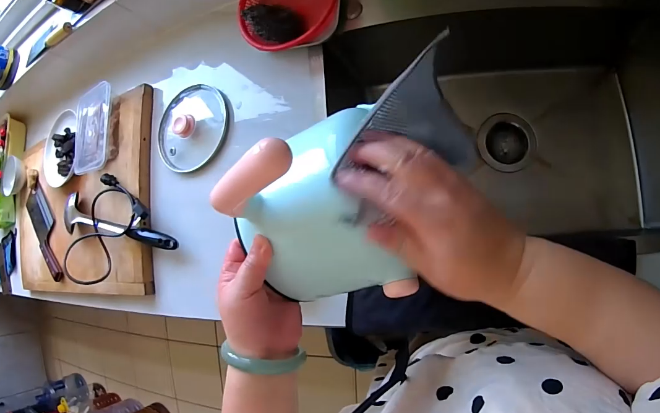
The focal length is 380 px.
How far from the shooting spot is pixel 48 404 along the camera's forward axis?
5.314 ft

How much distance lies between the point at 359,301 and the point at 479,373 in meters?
0.22

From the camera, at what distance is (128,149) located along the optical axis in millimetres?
644

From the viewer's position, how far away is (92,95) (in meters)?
0.64

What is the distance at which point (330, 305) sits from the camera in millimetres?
494

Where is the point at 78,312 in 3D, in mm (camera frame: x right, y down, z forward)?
(-1484, 586, 1813)

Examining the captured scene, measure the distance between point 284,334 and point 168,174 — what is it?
1.466ft

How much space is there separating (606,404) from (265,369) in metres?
0.27

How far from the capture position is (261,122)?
57.7cm

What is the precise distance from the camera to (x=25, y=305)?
1914 mm

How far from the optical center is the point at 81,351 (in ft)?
6.09

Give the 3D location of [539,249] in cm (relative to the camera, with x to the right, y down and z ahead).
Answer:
(14.3, 2.7, 23.1)

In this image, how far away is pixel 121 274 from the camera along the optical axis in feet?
2.05

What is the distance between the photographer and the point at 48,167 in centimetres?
72.9

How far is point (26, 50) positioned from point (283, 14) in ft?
2.47

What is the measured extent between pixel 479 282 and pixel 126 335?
2000 mm

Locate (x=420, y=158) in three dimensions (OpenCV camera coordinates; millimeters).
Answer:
(57, -31, 236)
